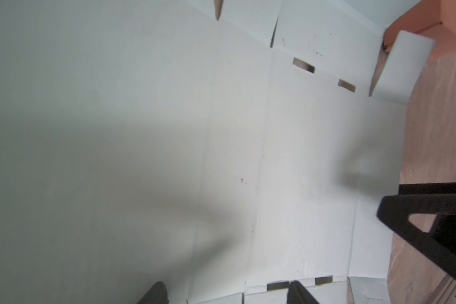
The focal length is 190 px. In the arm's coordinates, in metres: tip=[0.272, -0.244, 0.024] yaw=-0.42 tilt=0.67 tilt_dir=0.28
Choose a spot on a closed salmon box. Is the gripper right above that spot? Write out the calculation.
Closed salmon box: pixel (444, 26)
Spot straight below the gripper: (209, 276)
Error right in the image ≈ 0.214 m
Error up in the image ≈ 0.174 m
Image right, in the arm's axes = (cos(yaw), sin(yaw)) = (cos(-0.42), sin(-0.42)) = (0.913, -0.408)
Image up, in the arm's axes = (-sin(yaw), cos(yaw)) = (0.408, 0.913)
Move = error right × image right + error up × image up = 0.214 × (0.913, -0.408) + 0.174 × (0.408, 0.913) = (0.266, 0.072) m
Target = tip + move = (0.272, -0.244) + (0.266, 0.072) = (0.538, -0.172) m
Distance to move = √(0.266² + 0.072²) = 0.276 m
Lined up (within 0.02 m)? 0.276 ≥ 0.02, so no
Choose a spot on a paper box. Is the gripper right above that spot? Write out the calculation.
Paper box: pixel (289, 176)
Spot straight below the gripper: (209, 276)
Error right in the image ≈ 0.060 m
Error up in the image ≈ 0.051 m
Image right, in the arm's axes = (cos(yaw), sin(yaw)) = (cos(-0.42), sin(-0.42)) = (0.913, -0.408)
Image up, in the arm's axes = (-sin(yaw), cos(yaw)) = (0.408, 0.913)
Move = error right × image right + error up × image up = 0.060 × (0.913, -0.408) + 0.051 × (0.408, 0.913) = (0.076, 0.022) m
Target = tip + move = (0.272, -0.244) + (0.076, 0.022) = (0.348, -0.222) m
Distance to move = √(0.076² + 0.022²) = 0.079 m
Lined up (within 0.02 m)? 0.079 ≥ 0.02, so no
